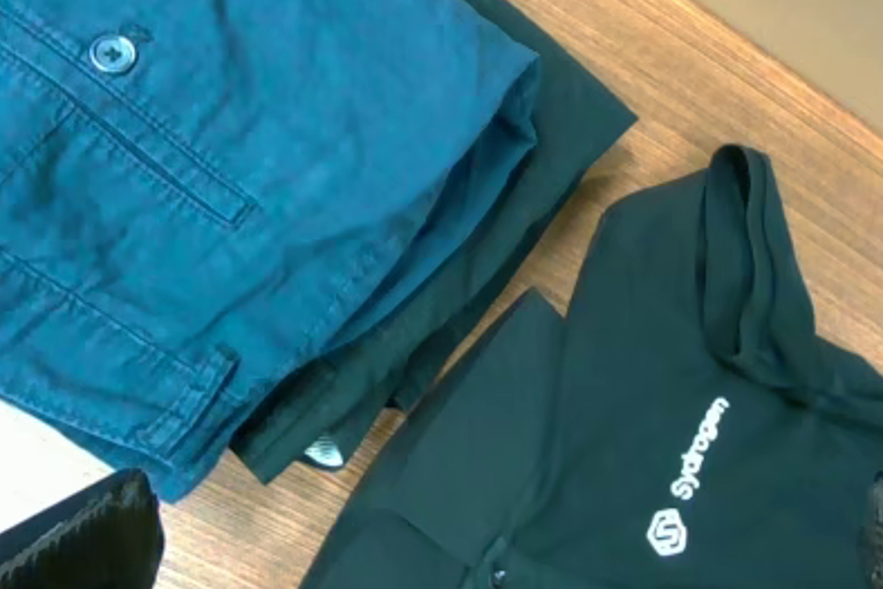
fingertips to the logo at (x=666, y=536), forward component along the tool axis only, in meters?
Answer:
About 0.207 m along the axis.
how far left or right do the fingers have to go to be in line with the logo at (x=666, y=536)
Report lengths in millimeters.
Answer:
About 80 mm right, I think.
